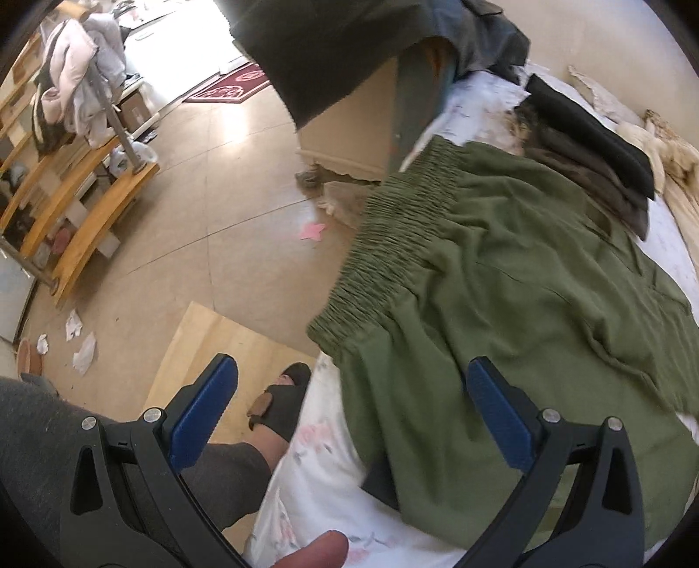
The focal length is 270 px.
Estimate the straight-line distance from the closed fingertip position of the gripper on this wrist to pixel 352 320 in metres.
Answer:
0.066

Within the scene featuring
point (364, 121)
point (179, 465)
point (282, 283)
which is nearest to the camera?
point (179, 465)

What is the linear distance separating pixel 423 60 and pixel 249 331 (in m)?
0.586

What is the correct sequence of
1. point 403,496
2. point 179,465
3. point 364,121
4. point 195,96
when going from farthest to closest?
point 195,96 → point 364,121 → point 403,496 → point 179,465

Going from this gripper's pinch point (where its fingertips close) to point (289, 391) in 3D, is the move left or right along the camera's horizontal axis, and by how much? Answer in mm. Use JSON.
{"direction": "left", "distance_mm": 105}

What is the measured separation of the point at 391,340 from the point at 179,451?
0.505 ft

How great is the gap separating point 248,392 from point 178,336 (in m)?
0.231

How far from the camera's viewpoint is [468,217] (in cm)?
21.9

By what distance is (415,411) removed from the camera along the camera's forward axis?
157 mm

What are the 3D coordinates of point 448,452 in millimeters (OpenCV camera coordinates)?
(69, 121, 152)

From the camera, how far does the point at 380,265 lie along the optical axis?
0.698 ft

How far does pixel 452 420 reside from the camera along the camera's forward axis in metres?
0.163

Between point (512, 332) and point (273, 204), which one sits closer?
point (512, 332)

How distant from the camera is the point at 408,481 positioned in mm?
132

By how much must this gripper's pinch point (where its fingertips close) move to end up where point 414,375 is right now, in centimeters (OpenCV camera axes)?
(4.3, 2.9, 3.9)

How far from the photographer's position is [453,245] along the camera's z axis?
204 mm

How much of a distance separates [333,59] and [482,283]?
396 mm

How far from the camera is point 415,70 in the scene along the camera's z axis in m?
0.283

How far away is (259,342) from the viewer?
52.8 cm

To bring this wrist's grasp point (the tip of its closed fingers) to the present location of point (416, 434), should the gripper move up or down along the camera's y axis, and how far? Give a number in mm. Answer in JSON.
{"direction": "down", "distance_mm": 65}

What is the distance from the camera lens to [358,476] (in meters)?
0.151

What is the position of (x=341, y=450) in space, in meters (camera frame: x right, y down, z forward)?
(-0.007, 0.120, 0.163)

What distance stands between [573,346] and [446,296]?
0.163m

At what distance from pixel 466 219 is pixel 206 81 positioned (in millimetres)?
2499

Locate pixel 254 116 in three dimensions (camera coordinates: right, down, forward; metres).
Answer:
(-0.516, -0.877, 1.162)

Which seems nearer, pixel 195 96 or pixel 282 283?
pixel 282 283

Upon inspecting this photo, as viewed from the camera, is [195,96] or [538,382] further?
[195,96]
